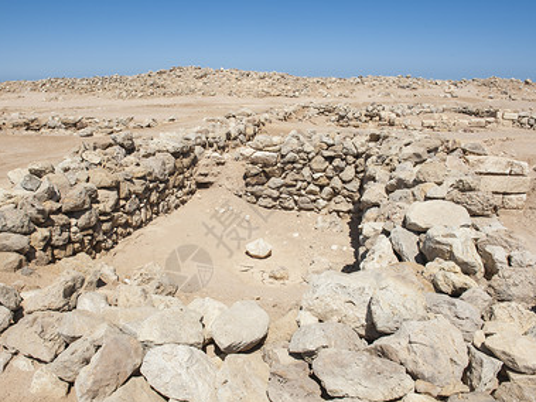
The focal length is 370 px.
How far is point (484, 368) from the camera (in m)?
2.54
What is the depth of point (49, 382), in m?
2.90
